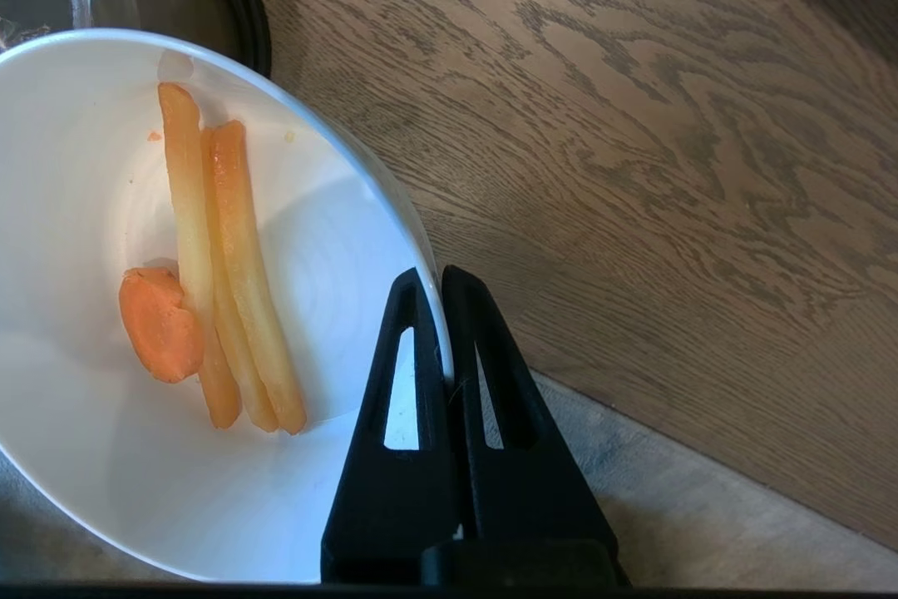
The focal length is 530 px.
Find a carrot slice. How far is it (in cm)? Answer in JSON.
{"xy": [239, 240], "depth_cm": 13.2}
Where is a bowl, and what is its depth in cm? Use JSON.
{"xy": [44, 205], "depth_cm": 12.8}
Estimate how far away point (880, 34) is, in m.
0.448
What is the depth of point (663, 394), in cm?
66.1
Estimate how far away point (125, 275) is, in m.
0.142
